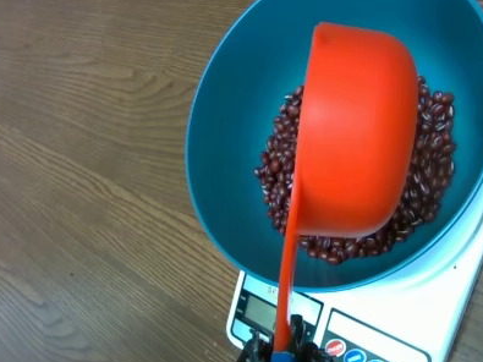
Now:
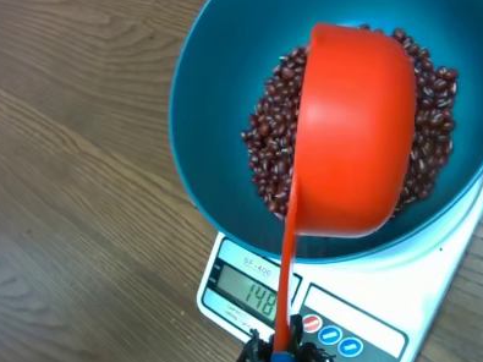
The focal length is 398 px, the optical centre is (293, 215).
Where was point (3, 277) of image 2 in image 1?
[50, 318]
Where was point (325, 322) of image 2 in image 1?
[349, 345]
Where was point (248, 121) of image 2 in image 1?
[260, 159]
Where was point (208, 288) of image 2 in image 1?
[236, 318]
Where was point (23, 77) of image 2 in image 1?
[60, 133]
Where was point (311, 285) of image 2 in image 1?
[332, 310]
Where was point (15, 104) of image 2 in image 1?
[54, 158]
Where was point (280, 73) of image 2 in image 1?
[286, 112]
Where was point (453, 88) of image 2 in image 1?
[449, 111]
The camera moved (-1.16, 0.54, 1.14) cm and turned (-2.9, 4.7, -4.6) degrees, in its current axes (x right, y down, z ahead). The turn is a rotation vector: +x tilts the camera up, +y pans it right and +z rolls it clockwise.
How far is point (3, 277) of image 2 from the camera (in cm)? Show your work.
Same point in image 1: (50, 318)
Lens distortion: small
With the camera's turn undone = (50, 318) rotated by (2.9, -4.7, 4.6) degrees = (-1, 280)
Parallax in x = -1 − 3 = -4 px, too small to triangulate
Depth by eye ≈ 41.6 cm
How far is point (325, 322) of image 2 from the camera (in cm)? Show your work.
Same point in image 1: (349, 345)
Lens distortion: small
With the camera's turn undone = (349, 345) rotated by (2.9, -4.7, 4.6) degrees = (306, 325)
Parallax in x = 306 − 325 = -19 px
Pixels from centre = 306 − 293 = 13 px
Depth = (focal length × move right − pixels from centre × move ahead) / parallax = (398 × (-1.16) − 13 × 1.14) / (-19) = (-461.68 − 14.82) / (-19) = -476.5 / (-19) = 25.1 cm
